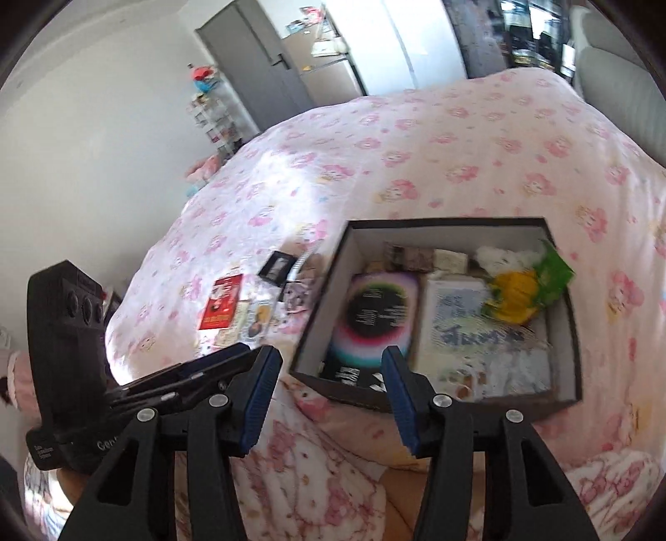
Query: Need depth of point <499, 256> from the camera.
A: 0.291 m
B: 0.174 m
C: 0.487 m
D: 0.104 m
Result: A: 0.291 m
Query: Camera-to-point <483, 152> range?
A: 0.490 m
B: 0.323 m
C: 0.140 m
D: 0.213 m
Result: A: 0.490 m
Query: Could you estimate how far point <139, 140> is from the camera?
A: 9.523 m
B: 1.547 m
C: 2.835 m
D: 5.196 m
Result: B: 1.547 m
